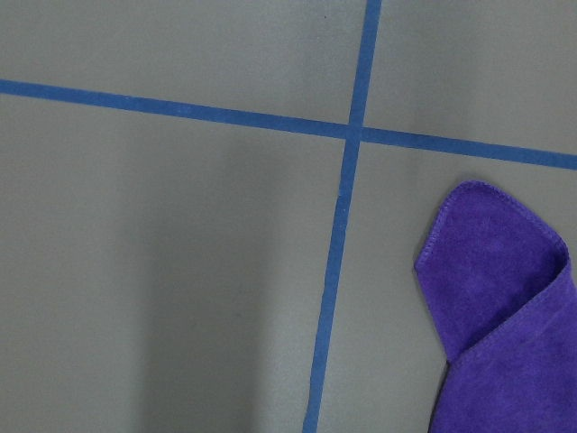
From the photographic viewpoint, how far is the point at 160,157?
0.968 feet

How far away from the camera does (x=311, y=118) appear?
0.289 metres

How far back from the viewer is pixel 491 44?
0.281 meters

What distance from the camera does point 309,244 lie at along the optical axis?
29.3 centimetres

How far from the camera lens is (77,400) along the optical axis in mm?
306

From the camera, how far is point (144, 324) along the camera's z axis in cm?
30.1

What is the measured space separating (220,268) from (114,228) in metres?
0.082

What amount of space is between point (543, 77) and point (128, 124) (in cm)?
28.7

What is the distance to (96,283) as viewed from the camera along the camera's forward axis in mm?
301

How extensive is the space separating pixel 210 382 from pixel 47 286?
0.453ft

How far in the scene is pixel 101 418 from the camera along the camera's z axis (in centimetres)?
30.6

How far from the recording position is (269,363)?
29.8cm

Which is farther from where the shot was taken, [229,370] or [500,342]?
[229,370]

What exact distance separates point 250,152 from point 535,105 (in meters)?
0.197

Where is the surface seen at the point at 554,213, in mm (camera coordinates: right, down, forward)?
(182, -1, 285)

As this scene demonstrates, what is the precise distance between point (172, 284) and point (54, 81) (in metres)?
0.167

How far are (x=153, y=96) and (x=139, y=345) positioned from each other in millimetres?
178

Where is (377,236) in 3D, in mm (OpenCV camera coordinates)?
(61, 15, 291)

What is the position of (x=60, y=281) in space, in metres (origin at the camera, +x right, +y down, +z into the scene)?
(-0.166, 0.048, 0.303)
